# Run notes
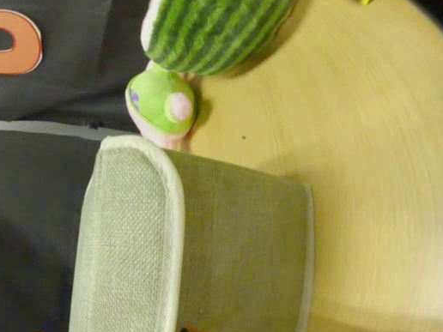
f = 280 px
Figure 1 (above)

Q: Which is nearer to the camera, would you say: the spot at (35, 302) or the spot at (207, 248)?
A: the spot at (207, 248)
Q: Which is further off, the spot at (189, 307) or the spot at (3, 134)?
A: the spot at (3, 134)
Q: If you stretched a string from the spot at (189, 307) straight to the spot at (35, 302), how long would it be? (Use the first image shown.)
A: approximately 93.4 centimetres
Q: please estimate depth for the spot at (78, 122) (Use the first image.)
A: approximately 82.5 centimetres
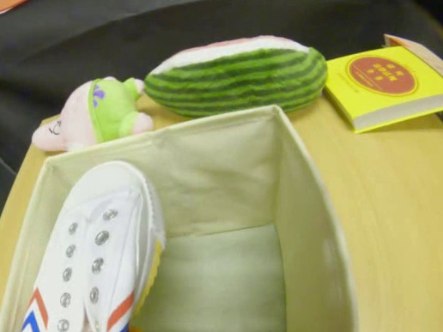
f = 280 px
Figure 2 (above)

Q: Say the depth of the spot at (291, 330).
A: approximately 20.0 centimetres
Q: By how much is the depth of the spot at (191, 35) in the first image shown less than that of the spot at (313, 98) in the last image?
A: 14.0 centimetres
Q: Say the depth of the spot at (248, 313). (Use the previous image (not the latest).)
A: approximately 15.4 centimetres
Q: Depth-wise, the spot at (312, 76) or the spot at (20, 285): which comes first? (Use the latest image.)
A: the spot at (20, 285)
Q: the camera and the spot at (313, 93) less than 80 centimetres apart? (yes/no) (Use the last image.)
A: yes
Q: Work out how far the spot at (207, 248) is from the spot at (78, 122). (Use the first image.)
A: approximately 84.9 centimetres
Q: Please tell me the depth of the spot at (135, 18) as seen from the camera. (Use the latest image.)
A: approximately 49.5 centimetres
